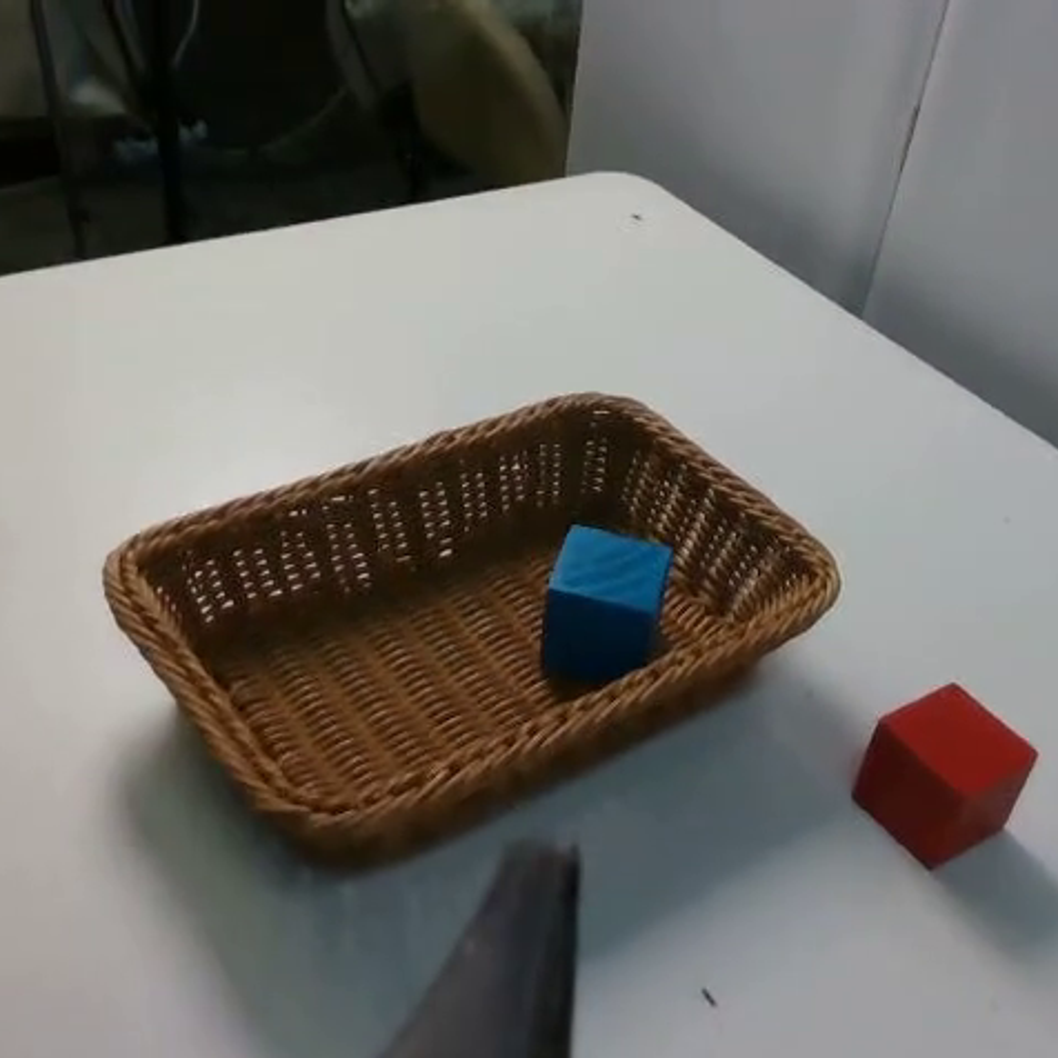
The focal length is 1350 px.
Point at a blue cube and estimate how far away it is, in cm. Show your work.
Pixel: (607, 576)
Edge pixels: (548, 598), (658, 617)
Size in pixels = √((658 − 548)² + (617 − 598)²) = 112 px
True size ≈ 4.9 cm
Distance = focal length × true size / size in pixels = 1350 × 4.9 / 112 = 59.1 cm
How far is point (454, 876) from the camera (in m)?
0.55
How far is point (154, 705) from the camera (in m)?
0.60
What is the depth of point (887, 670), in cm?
68.0
